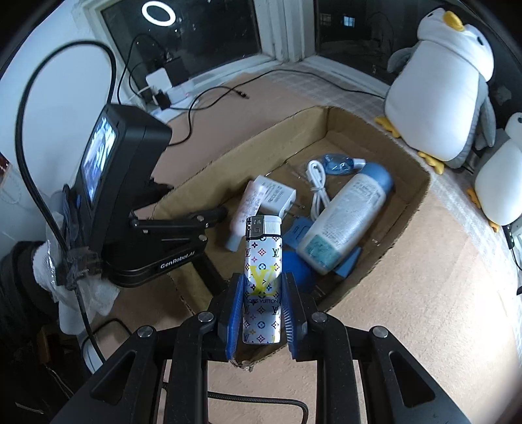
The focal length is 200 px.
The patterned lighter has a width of 20 mm.
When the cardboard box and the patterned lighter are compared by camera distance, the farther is the cardboard box.
